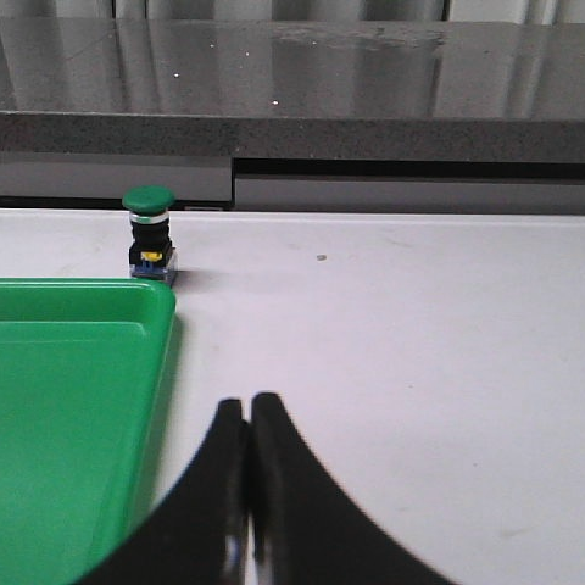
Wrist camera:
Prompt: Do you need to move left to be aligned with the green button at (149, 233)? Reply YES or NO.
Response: YES.

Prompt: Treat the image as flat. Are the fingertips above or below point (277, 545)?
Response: Above.

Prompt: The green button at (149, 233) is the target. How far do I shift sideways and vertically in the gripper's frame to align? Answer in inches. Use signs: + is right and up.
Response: -3.0, -2.1

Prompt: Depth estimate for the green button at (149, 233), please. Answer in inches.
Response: 17.5

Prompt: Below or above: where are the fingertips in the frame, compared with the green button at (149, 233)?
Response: Below.

